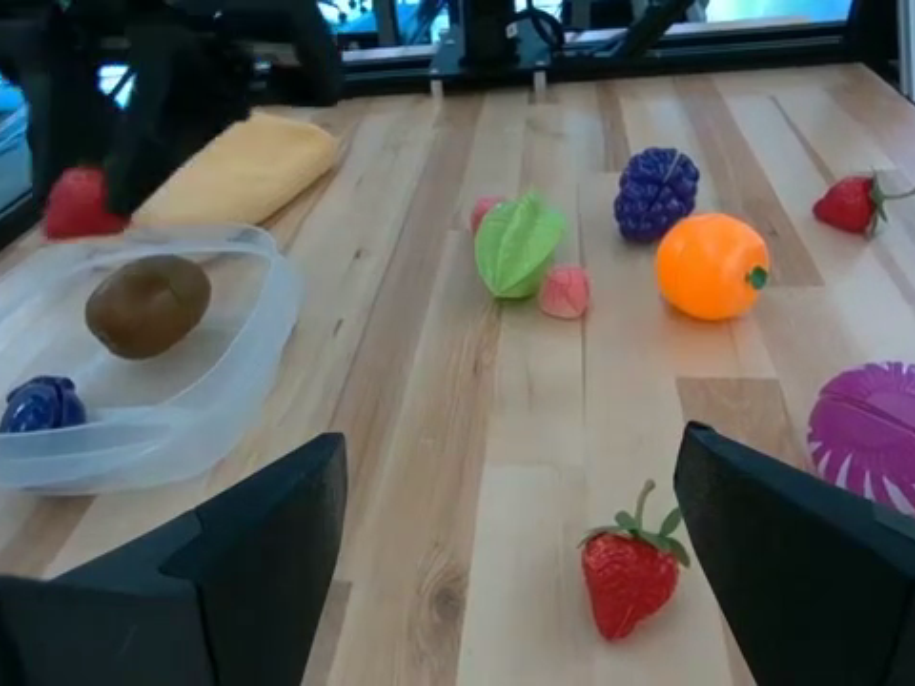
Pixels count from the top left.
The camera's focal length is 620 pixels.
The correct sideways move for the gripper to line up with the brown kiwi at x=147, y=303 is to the left.
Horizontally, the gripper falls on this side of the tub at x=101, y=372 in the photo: right
